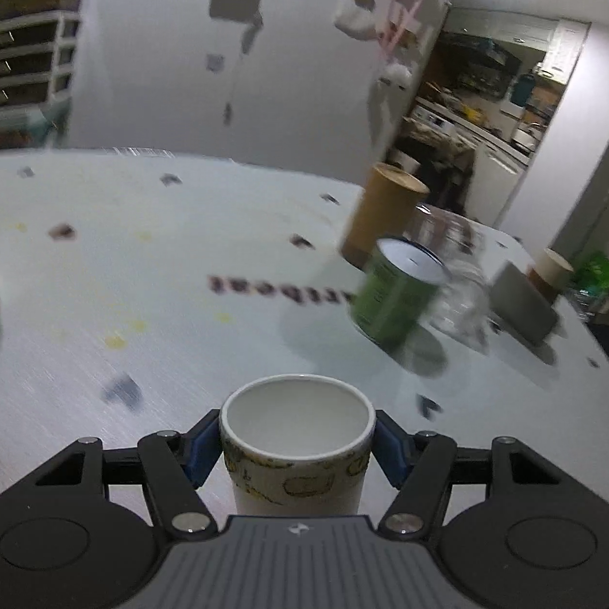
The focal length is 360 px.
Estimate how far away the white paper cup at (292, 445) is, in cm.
12.2
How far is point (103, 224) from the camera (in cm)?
35.9
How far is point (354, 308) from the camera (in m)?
0.35
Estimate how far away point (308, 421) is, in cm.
13.0
